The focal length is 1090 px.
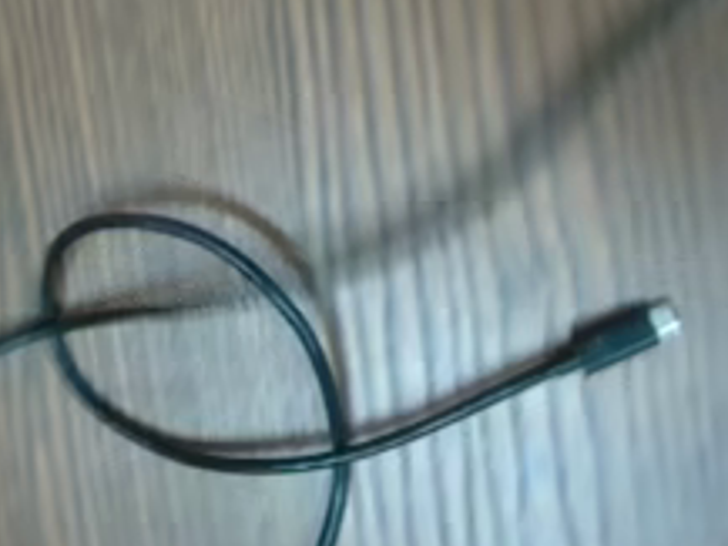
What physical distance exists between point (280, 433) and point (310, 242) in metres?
0.060

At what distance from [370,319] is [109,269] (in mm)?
82

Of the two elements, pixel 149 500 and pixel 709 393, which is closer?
pixel 709 393

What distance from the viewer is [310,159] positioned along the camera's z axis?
319mm

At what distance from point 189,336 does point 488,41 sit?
125 millimetres

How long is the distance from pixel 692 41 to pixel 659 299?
7.2cm

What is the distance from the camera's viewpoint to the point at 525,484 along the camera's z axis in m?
0.326

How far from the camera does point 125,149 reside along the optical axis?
0.325 metres

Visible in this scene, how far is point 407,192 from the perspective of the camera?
0.317m

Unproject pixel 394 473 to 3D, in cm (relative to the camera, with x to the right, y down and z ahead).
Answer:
(0.9, 6.1, 33.1)

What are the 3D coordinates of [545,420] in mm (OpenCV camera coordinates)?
(52, 43, 322)

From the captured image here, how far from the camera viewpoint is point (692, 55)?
0.301m

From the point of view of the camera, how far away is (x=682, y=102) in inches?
11.93

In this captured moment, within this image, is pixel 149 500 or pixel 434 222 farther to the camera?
pixel 149 500

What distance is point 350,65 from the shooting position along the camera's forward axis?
1.026ft

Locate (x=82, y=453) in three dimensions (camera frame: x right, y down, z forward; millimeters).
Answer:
(-90, 58, 343)

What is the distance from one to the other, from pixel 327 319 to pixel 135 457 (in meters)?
0.077

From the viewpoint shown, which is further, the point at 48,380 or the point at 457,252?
the point at 48,380

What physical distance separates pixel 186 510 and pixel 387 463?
6.6 centimetres

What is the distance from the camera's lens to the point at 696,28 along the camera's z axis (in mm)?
299

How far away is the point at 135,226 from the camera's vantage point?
1.078ft
